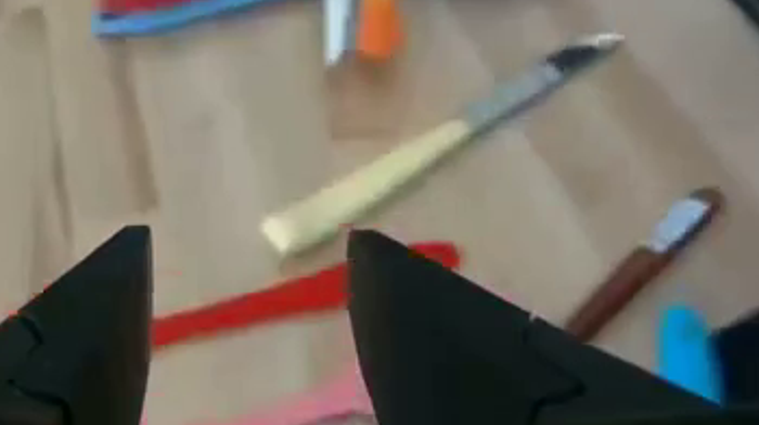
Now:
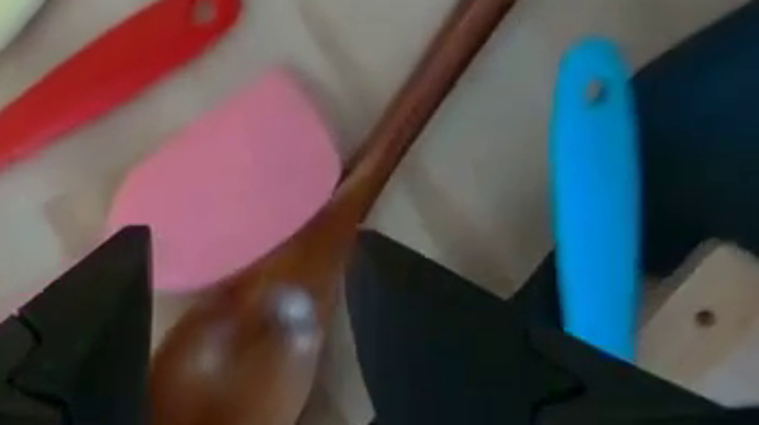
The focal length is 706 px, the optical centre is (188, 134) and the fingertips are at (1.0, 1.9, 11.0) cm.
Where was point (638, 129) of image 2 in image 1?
[718, 365]
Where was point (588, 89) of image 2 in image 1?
[681, 330]
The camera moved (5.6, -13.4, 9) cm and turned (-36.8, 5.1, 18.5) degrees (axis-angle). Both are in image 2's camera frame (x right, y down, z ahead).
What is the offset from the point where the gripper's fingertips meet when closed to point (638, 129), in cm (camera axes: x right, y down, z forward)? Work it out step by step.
Match in image 1: (718, 365)
Lens distortion: small
Without the rotation = (718, 365) rotated by (36.8, -5.1, -18.5) degrees = (632, -276)
Shift in y = -276 - 129 = -405 px
Pixels from centre = -276 - 134 = -410 px
Depth = (focal length × move down - pixels from centre × move ahead) / shift = (706 × (-13.4) - (-410) × 9) / (-405) = (-9460.4 - (-3690)) / (-405) = -5770.4 / (-405) = 14.2 cm
Right of the camera = (x - centre x) × depth / focal length = (638 - 188) × 14.2 / 706 = 9.1 cm
Down from the camera = (y - centre y) × depth / focal length = (129 - 134) × 14.2 / 706 = -0.1 cm
From the fingertips = (right, down, depth) - fingertips = (9.1, -0.1, 14.2) - (1.0, 1.9, 11.0) = (8.1, -2.0, 3.2) cm
Between the fingers? no
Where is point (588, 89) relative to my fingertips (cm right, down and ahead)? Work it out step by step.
Match in image 1: (681, 330)
Lens distortion: small
Without the rotation = (681, 330) rotated by (36.8, -5.1, -18.5) degrees = (599, -303)
Shift in y = -303 - 89 = -392 px
Pixels from centre = -303 - 134 = -437 px
Depth = (focal length × move down - pixels from centre × move ahead) / shift = (706 × (-13.4) - (-437) × 9) / (-392) = (-9460.4 - (-3933)) / (-392) = -5527.4 / (-392) = 14.1 cm
Right of the camera = (x - centre x) × depth / focal length = (588 - 188) × 14.1 / 706 = 8.0 cm
Down from the camera = (y - centre y) × depth / focal length = (89 - 134) × 14.1 / 706 = -0.9 cm
From the fingertips = (right, down, depth) - fingertips = (8.0, -0.9, 14.1) - (1.0, 1.9, 11.0) = (7.0, -2.8, 3.1) cm
Between the fingers? no
